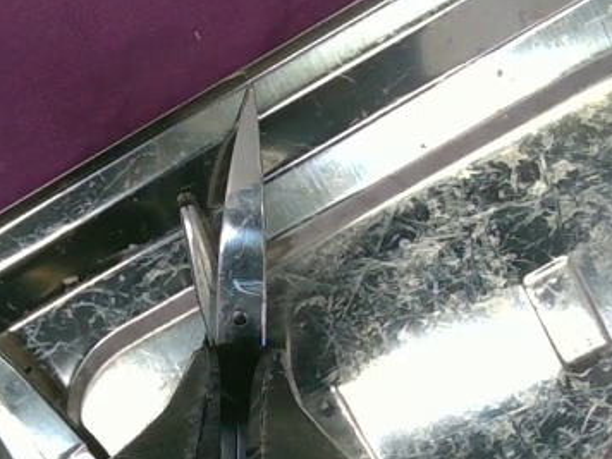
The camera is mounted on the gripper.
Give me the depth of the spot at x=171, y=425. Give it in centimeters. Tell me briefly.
The spot at x=171, y=425 has a depth from the camera of 9.9 cm.
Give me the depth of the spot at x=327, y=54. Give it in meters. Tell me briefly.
Looking through the camera, the spot at x=327, y=54 is about 0.139 m away.
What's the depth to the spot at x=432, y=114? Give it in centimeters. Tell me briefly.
The estimated depth of the spot at x=432, y=114 from the camera is 14.5 cm.
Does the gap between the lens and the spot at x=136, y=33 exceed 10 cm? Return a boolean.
true
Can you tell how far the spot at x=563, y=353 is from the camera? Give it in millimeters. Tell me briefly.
Relative to the camera, the spot at x=563, y=353 sits at a depth of 156 mm.
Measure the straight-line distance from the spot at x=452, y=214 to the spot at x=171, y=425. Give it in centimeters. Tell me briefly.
The Euclidean distance from the spot at x=452, y=214 to the spot at x=171, y=425 measures 8.0 cm.
